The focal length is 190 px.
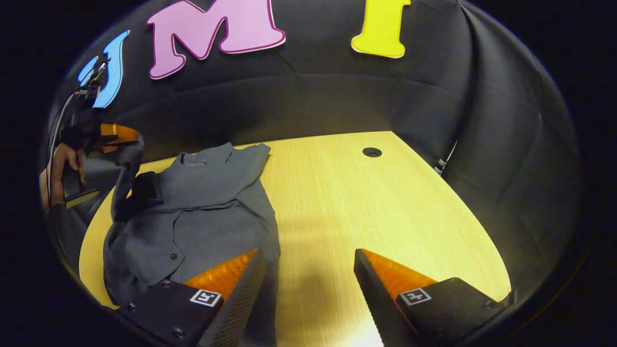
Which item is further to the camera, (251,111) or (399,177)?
(251,111)

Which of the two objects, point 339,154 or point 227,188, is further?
point 339,154

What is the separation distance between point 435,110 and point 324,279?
0.667m

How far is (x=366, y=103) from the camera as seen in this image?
495 millimetres

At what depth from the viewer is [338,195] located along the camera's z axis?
354 millimetres

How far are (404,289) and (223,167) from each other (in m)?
0.485

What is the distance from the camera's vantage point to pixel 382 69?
1.291 feet

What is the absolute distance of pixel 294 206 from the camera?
0.339 meters

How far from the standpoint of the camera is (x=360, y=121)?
0.552 meters

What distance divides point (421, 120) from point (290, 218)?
57.9 cm

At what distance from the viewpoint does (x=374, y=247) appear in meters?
0.246

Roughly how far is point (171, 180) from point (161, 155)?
0.761 ft

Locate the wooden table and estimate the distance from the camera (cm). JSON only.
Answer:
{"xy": [376, 205], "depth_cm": 32.0}

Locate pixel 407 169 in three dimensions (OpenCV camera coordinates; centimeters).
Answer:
(24.5, -1.2, 40.5)

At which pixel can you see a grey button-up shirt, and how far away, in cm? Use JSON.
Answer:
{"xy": [193, 216], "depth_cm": 30.4}

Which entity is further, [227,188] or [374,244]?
[227,188]

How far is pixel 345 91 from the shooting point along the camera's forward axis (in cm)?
45.3

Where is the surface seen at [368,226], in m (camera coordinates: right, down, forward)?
(0.101, 0.101, 0.283)

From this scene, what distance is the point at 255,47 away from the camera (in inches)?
12.21
